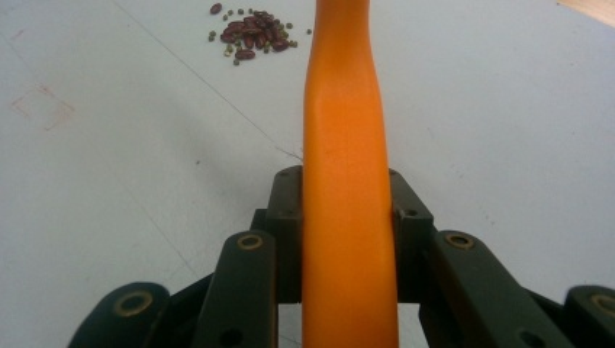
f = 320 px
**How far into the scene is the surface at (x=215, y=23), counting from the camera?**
0.278 m, roughly.

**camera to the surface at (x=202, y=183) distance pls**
Approximately 0.207 m.

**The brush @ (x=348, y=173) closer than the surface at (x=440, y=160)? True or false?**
true

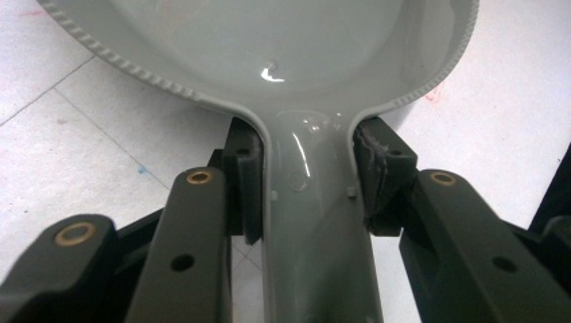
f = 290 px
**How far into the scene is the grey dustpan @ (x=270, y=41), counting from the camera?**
0.118 m, roughly.

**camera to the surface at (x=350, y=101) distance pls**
Approximately 0.107 m.

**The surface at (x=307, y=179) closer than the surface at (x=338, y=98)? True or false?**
true

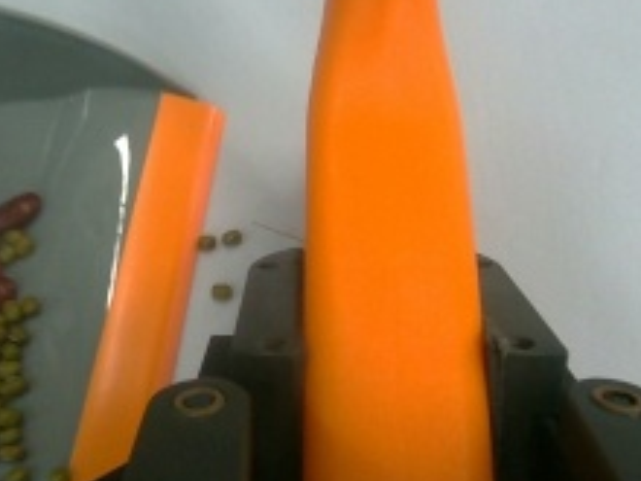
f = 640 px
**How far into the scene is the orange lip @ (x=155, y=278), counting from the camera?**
0.148 m, roughly.

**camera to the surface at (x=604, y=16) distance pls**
Approximately 0.189 m.

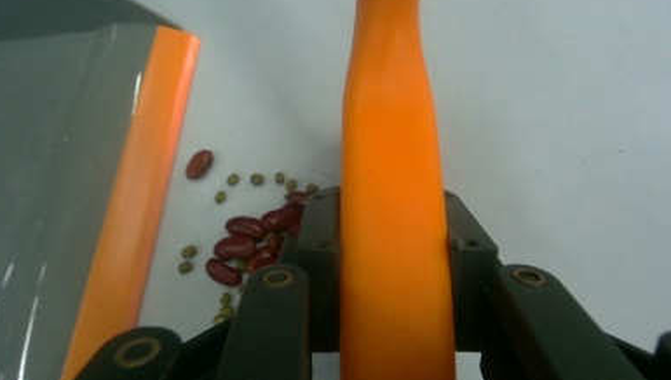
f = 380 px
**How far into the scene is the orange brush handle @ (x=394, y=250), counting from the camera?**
0.078 m, roughly.

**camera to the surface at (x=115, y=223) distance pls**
Approximately 0.137 m.

